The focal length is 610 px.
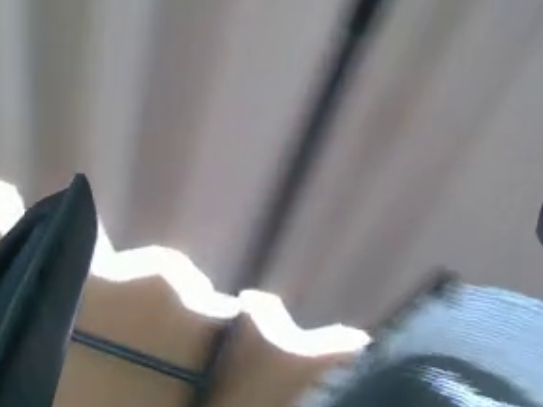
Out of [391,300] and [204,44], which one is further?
[391,300]

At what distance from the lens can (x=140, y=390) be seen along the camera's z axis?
0.951 m

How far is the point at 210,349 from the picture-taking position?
1025 millimetres

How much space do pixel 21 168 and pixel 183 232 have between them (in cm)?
29.7

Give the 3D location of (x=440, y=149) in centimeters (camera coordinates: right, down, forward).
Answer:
(24.2, -7.5, 87.0)

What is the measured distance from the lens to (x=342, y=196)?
3.196 feet

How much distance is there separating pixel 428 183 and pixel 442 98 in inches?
5.92

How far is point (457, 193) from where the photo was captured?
91.8 centimetres

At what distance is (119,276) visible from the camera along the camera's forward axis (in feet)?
3.514

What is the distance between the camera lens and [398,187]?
93.3 cm

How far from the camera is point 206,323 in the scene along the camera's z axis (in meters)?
1.057

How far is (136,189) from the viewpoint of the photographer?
3.445ft

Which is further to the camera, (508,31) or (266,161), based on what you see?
(266,161)

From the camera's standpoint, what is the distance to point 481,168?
87.9 cm

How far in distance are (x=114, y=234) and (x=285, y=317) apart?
13.64 inches

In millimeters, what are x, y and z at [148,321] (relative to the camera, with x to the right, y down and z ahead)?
(-206, 201, 1030)

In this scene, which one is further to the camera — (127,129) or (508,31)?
(127,129)

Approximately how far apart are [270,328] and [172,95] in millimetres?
449

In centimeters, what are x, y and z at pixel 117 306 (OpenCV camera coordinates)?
(-25.8, 17.5, 103.3)

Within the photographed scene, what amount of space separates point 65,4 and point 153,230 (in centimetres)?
42.3

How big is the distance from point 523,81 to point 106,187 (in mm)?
671
